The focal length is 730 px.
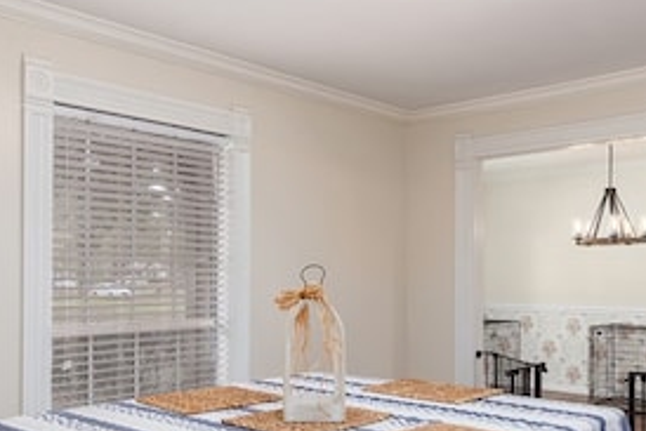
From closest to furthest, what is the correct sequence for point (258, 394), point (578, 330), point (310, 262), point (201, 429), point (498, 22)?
1. point (201, 429)
2. point (258, 394)
3. point (498, 22)
4. point (310, 262)
5. point (578, 330)

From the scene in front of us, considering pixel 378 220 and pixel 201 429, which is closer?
pixel 201 429

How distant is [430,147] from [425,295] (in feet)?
3.27

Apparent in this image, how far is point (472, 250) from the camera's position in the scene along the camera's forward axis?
473 centimetres

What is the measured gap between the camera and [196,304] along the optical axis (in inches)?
146

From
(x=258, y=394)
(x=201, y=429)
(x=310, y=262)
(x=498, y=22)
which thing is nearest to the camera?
(x=201, y=429)

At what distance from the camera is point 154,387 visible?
136 inches

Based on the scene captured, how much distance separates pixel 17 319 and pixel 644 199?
6.47 metres

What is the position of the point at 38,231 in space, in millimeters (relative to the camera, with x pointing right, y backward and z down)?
(-1189, -2989, 74)

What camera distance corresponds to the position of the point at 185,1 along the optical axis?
3.04 metres

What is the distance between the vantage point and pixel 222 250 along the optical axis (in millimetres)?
3822

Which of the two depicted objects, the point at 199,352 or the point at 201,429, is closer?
the point at 201,429

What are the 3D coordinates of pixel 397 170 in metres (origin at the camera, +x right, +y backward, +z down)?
(0.50, -5.03, -0.29)

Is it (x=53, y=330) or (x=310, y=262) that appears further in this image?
(x=310, y=262)

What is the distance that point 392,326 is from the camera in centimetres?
487

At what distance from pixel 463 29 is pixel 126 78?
5.09 feet

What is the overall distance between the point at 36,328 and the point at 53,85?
1027 millimetres

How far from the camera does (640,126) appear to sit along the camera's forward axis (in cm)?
408

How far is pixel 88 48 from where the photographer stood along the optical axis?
3263 millimetres

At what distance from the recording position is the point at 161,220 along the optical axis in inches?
139

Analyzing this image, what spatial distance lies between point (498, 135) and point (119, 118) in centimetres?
239

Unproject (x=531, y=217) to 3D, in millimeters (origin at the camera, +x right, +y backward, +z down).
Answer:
(2280, -8183, 52)

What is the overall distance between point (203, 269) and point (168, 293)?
27 cm
